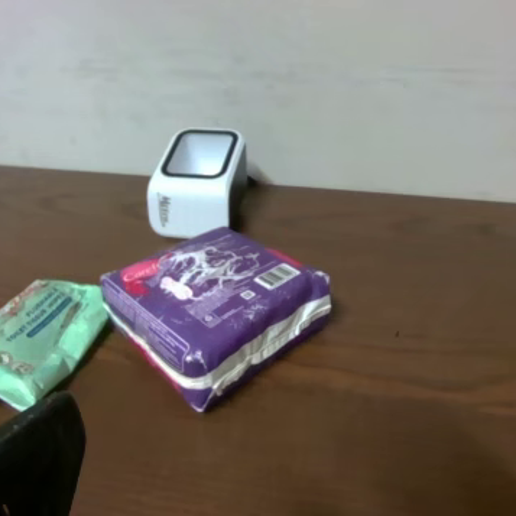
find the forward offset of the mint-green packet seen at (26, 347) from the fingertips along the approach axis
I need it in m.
0.186 m
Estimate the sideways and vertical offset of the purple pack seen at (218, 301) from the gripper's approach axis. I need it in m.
left: 0.059 m / down: 0.086 m
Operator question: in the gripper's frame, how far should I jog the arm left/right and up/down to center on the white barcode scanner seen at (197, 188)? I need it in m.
left: 0.112 m / down: 0.064 m
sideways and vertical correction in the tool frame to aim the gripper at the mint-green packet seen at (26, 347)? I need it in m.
left: 0.190 m / down: 0.116 m
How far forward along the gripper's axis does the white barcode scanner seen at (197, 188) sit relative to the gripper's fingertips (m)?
0.380 m
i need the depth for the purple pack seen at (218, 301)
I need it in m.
0.310 m
